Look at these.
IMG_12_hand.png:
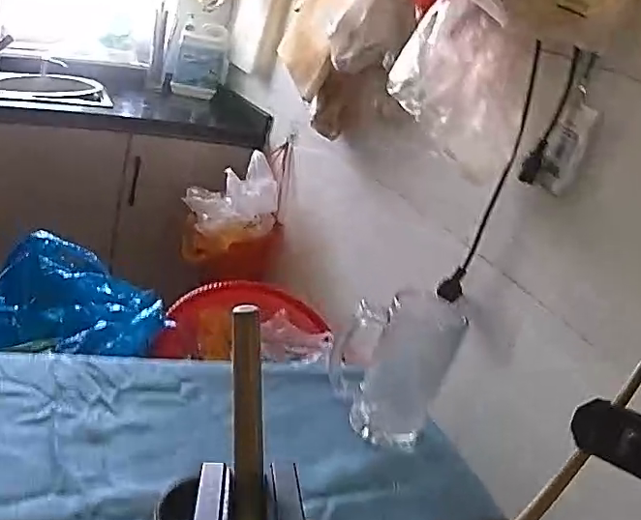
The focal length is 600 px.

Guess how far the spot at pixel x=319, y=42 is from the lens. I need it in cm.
~111.1 centimeters
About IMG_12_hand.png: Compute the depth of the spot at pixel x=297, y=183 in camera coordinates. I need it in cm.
~135.6 centimeters
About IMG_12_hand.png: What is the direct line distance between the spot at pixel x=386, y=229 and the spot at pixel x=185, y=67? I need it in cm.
~105.9 centimeters
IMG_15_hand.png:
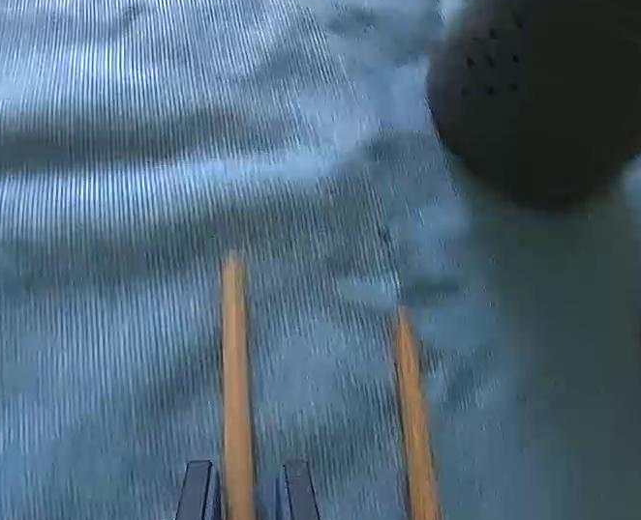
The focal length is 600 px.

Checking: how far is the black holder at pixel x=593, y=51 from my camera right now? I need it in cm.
~13.0 centimeters
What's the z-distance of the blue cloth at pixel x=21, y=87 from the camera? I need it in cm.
~15.8 centimeters
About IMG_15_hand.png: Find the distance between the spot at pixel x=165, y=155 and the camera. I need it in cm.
~16.0 centimeters
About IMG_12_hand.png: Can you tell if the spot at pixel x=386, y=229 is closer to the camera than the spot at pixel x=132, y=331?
no
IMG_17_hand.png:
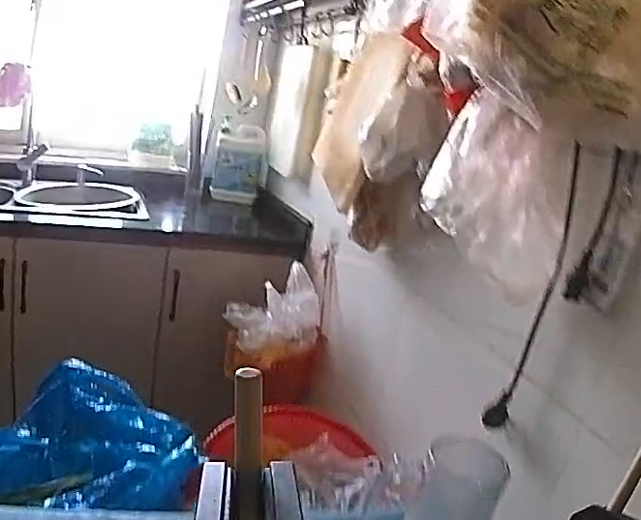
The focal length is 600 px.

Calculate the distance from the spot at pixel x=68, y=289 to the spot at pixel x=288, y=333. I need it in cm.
~54.1 centimeters
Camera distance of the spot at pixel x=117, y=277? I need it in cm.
~136.9 centimeters
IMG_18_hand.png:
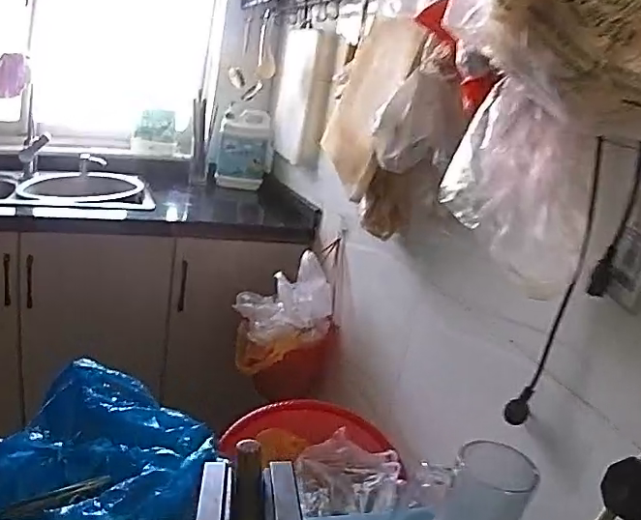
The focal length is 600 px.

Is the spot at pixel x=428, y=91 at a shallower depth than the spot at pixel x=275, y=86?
yes
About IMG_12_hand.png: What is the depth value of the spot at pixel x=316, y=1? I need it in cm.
~117.4 centimeters
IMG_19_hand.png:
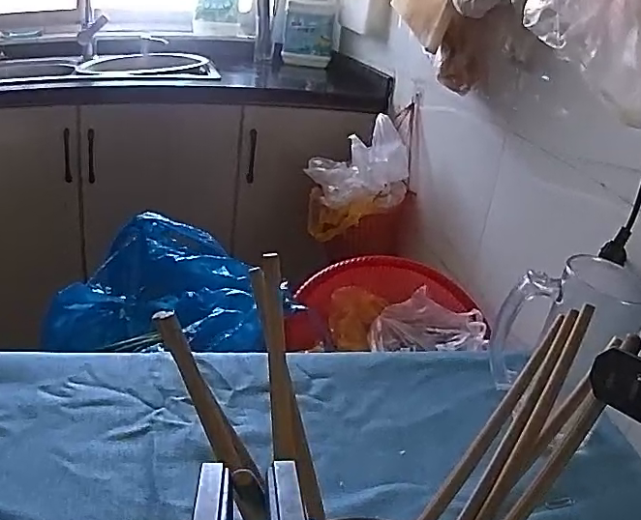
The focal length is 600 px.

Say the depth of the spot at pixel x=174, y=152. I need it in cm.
~132.4 centimeters
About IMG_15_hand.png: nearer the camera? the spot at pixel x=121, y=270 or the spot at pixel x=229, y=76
the spot at pixel x=121, y=270
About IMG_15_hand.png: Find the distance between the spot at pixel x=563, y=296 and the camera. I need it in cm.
~17.3 centimeters
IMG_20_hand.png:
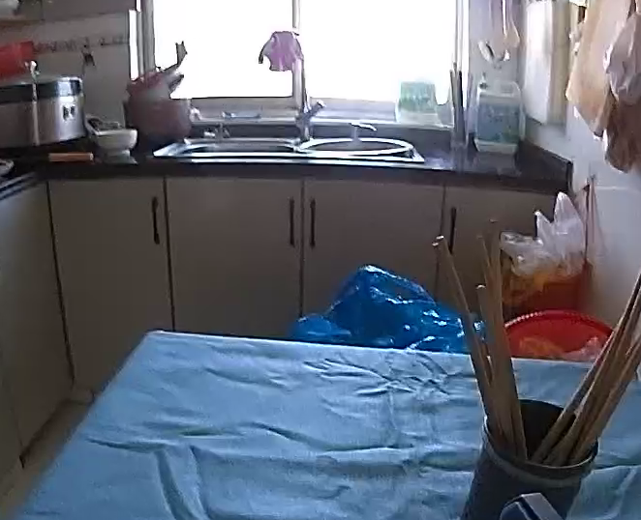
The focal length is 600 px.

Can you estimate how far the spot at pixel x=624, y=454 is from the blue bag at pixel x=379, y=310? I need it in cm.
~58.3 centimeters
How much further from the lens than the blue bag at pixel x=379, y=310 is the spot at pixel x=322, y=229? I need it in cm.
~54.4 centimeters
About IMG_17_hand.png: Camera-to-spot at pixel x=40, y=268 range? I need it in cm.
~129.6 centimeters
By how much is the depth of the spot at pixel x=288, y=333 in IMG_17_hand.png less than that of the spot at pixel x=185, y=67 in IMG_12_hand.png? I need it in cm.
49.0 centimeters
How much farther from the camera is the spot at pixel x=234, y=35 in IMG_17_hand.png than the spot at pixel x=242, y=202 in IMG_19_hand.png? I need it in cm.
37.2 centimeters
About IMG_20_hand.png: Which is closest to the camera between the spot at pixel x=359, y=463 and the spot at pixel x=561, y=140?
the spot at pixel x=359, y=463
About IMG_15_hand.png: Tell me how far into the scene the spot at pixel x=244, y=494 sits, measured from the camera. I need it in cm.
~12.2 centimeters
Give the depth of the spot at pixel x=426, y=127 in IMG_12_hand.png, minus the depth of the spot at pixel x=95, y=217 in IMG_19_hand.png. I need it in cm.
-57.5 centimeters
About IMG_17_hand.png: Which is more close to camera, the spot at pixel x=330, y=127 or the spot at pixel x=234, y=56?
the spot at pixel x=330, y=127
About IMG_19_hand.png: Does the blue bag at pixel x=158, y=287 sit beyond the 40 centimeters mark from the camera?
yes
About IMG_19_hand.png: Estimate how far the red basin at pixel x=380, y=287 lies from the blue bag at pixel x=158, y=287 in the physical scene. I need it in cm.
~36.0 centimeters
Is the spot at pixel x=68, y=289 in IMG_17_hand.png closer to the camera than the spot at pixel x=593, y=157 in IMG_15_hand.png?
no
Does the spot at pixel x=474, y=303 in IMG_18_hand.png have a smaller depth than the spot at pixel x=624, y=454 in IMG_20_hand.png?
no
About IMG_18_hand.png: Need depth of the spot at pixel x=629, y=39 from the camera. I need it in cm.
~47.3 centimeters
